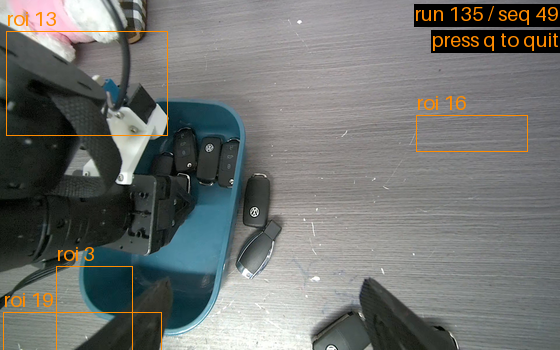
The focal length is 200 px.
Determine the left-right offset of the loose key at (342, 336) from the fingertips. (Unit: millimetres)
right by 77

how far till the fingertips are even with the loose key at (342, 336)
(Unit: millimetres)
58

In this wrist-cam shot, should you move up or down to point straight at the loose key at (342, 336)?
down

